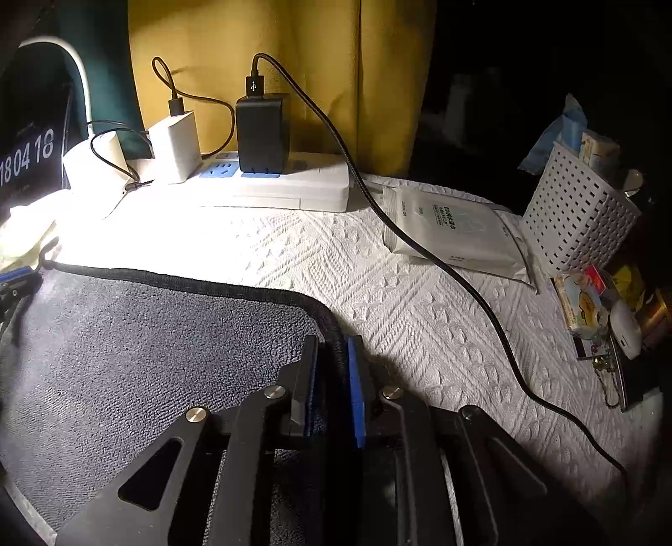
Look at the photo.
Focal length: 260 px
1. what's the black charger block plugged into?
It's plugged into the white power strip.
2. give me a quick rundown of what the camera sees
A two-jawed gripper is over a table with a textured white cover, holding the dark edging of a grey cloth. Behind it are a white power strip with chargers plugged in, a white packet and a perforated white basket, with some small clutter at the right. A yellow curtain hangs at the back, and a clock display is partly visible at the left.
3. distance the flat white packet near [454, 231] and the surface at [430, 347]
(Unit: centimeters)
9.9
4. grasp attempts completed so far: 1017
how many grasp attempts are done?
1017 grasp attempts
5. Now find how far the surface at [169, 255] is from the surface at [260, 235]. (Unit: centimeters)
7.5
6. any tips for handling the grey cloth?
Grip it by the dark edging and move it slowly so it doesn't bunch up or snag the cable.
